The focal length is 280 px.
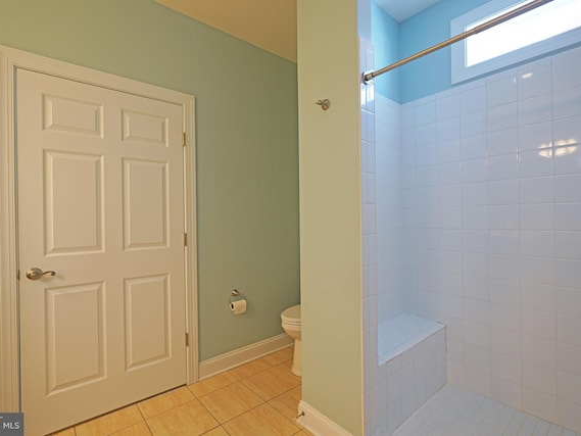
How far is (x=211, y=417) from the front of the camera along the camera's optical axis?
62.4 inches

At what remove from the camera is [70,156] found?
1500 mm

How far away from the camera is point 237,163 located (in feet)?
7.13

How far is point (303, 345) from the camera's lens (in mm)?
1570

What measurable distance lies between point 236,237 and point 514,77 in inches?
79.5

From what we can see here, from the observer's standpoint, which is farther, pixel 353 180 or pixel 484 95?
pixel 484 95

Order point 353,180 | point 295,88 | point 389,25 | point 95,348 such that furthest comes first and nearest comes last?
point 295,88 > point 389,25 > point 95,348 > point 353,180

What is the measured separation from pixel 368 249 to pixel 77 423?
6.01 feet

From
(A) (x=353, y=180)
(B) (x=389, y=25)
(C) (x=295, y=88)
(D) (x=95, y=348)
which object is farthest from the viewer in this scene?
(C) (x=295, y=88)

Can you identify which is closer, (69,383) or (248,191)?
(69,383)

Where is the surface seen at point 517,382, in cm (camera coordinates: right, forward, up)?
(130, 167, -94)

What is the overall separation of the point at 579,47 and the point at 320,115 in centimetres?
134

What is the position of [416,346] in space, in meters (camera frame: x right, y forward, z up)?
(0.73, 1.67, -0.75)

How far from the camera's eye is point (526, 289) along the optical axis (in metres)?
1.64

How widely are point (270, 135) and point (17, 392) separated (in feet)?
7.29

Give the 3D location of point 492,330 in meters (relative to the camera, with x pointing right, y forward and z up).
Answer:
(1.22, 1.77, -0.68)

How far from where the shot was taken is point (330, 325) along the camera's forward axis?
1.44 metres

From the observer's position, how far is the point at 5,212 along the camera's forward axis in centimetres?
133

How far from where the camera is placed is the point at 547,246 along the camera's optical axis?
1.57 metres

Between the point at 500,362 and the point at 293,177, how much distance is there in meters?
1.93

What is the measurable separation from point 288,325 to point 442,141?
1657 mm

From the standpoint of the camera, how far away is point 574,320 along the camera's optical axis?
150 centimetres

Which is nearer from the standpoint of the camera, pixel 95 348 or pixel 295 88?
pixel 95 348
